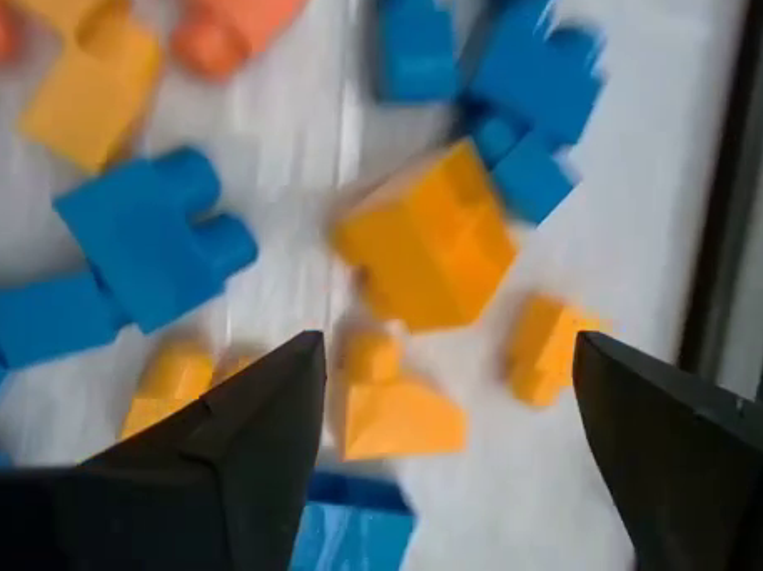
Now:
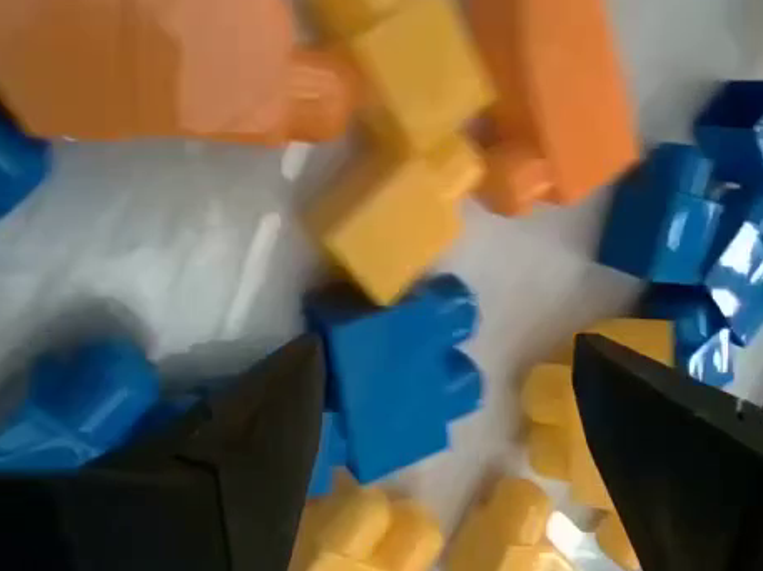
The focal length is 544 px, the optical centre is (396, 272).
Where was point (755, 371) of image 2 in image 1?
[671, 183]
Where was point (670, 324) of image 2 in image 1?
[465, 142]
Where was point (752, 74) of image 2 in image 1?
out of view
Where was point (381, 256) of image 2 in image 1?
[74, 136]
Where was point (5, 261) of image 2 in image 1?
out of view
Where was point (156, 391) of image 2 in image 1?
out of view
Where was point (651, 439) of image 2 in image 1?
on the gripper
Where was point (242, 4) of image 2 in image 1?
out of view
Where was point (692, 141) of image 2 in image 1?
out of view
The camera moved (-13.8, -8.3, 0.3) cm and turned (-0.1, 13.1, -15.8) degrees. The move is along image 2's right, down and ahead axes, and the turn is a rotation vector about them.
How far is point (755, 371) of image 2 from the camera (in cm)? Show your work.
Same point in image 1: (671, 183)
Lens distortion: small
Without the rotation = (671, 183) rotated by (0.1, -13.1, 15.8) degrees = (542, 245)
Shift in x = 542 - 755 = -213 px
Pixels from centre = 542 - 396 = 146 px
Depth = (focal length * move right - pixels from centre * move ahead) / shift = (544 * (-13.8) - 146 * 0.3) / (-213) = (-7507.2 - 43.8) / (-213) = -7551 / (-213) = 35.5 cm
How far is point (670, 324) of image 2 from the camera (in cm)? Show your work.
Same point in image 1: (465, 142)
Lens distortion: small
Without the rotation = (465, 142) rotated by (0.1, -13.1, 15.8) degrees = (374, 149)
Shift in x = 374 - 670 = -296 px
Pixels from centre = 374 - 396 = -22 px
Depth = (focal length * move right - pixels from centre * move ahead) / shift = (544 * (-13.8) - (-22) * 0.3) / (-296) = (-7507.2 - (-6.6)) / (-296) = -7500.6 / (-296) = 25.3 cm
